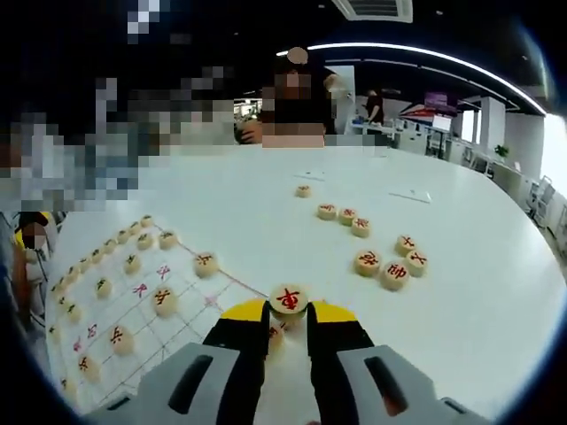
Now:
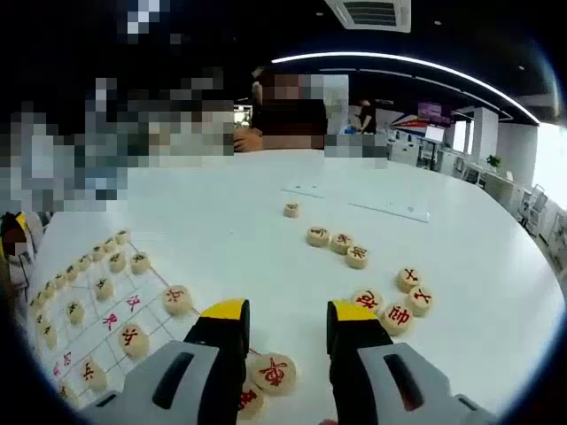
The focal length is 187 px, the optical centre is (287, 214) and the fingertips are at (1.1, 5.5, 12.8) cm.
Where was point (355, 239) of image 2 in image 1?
[358, 213]
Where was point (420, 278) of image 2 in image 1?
[416, 244]
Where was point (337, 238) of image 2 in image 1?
[343, 212]
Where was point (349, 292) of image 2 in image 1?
[353, 254]
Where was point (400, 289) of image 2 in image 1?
[398, 253]
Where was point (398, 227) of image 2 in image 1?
[399, 205]
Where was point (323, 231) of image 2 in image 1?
[331, 207]
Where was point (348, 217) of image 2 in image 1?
[355, 196]
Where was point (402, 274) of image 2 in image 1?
[400, 240]
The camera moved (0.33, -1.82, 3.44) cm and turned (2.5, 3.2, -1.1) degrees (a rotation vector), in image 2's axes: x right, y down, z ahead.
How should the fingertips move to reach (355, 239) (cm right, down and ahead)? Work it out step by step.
Match in image 1: (358, 213)
Lens distortion: small
Without the rotation = (358, 213) rotated by (-2.5, -3.2, 1.1) degrees = (346, 222)
Disparity in y = 222 - 239 = -17 px
Pixels from centre = 222 - 214 = 8 px
Depth = (focal length * move down - pixels from centre * move ahead) / disparity = (187 * (-1.82) - 8 * 3.44) / (-17) = (-340.34 - 27.52) / (-17) = -367.86 / (-17) = 21.6 cm
Right of the camera ~ 8.3 cm
Down from the camera ~ 3.2 cm
Offset = (right, down, depth) - fingertips = (8.3, 3.2, 21.6) - (1.1, 5.5, 12.8) = (7.2, -2.3, 8.8) cm
Would closing now pinch that exact spot? no
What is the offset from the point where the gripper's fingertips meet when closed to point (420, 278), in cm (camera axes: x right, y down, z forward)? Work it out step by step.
Match in image 1: (416, 244)
Lens distortion: too large to triangulate
Depth ~ 13.8 cm
Right of the camera ~ 12.8 cm
Down from the camera ~ 6.2 cm
Offset = (right, down, depth) - fingertips = (12.8, 6.2, 13.8) - (1.1, 5.5, 12.8) = (11.7, 0.7, 1.0) cm
Would closing now pinch that exact spot? no
